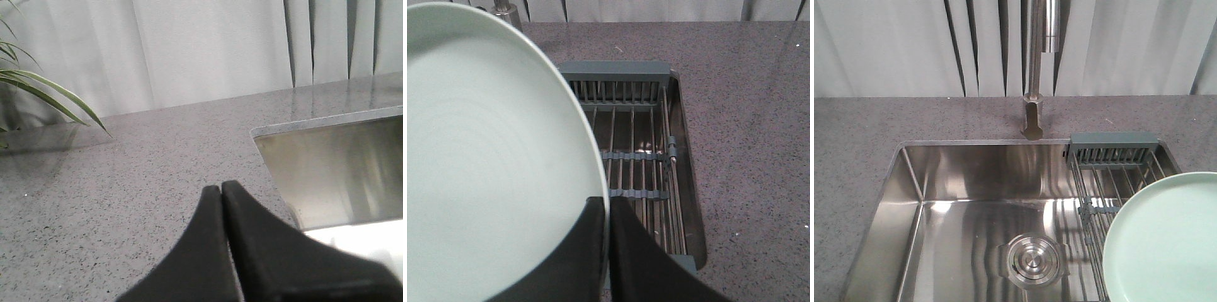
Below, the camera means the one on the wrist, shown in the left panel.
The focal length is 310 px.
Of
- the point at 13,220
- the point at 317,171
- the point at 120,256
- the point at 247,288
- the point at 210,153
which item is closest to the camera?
the point at 247,288

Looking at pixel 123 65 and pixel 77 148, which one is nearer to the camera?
pixel 77 148

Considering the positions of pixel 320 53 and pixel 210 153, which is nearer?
pixel 210 153

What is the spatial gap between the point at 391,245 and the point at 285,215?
0.778 ft

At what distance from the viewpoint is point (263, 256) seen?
0.062 metres

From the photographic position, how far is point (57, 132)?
1.872 ft

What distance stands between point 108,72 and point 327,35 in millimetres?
426

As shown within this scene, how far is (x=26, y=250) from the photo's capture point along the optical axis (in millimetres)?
285

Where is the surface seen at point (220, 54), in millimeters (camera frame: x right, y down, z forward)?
(50, -159, 602)

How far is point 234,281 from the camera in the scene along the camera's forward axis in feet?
0.169

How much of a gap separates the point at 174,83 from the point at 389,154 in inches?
15.35

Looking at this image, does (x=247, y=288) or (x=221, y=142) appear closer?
(x=247, y=288)

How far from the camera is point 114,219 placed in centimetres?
31.0

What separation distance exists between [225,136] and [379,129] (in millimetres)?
226

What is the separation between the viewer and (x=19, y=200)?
1.229 ft

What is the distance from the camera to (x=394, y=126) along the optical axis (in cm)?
46.1

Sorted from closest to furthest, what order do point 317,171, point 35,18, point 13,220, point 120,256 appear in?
point 120,256
point 13,220
point 317,171
point 35,18

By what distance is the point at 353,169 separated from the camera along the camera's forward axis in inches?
19.24

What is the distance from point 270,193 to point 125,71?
41.2 centimetres

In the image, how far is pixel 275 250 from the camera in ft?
0.212

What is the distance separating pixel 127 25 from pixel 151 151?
0.274 metres

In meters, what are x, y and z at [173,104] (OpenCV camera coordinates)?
(-0.042, -0.068, 0.634)

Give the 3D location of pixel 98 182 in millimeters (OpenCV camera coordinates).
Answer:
(-118, 56, 386)
